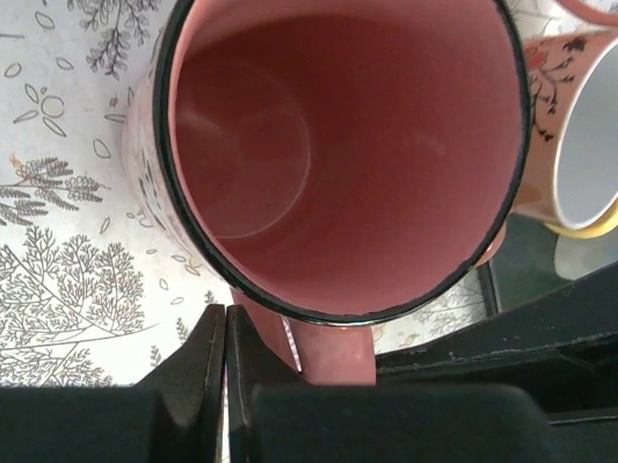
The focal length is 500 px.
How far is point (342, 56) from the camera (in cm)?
15.2
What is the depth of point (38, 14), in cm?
17.3
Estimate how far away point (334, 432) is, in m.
0.032
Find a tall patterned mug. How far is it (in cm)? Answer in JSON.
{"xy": [590, 69], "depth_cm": 18.3}
